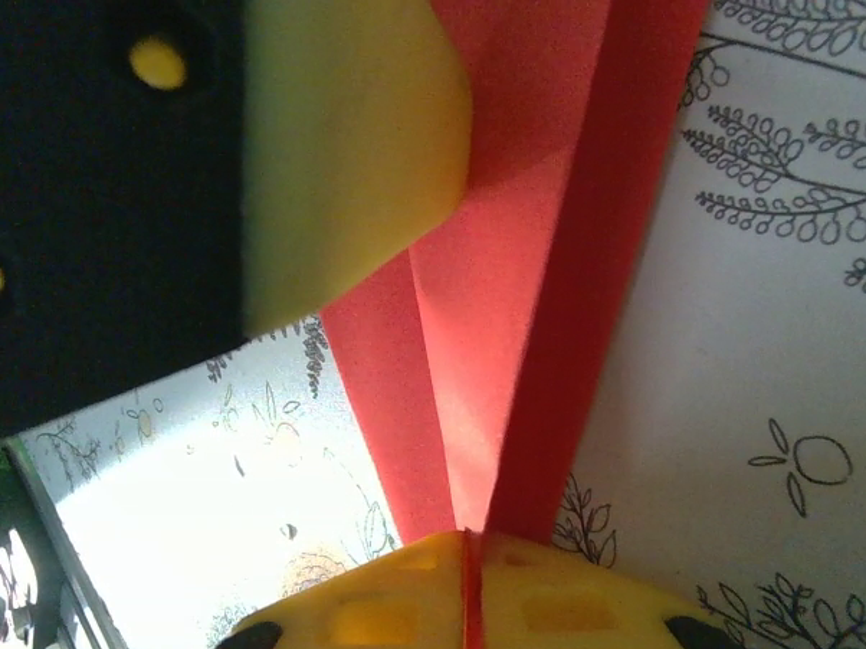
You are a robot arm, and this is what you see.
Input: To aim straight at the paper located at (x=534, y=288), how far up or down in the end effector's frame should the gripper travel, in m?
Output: 0.046 meters up.
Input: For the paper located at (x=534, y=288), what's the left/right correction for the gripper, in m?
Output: 0.008 meters right.
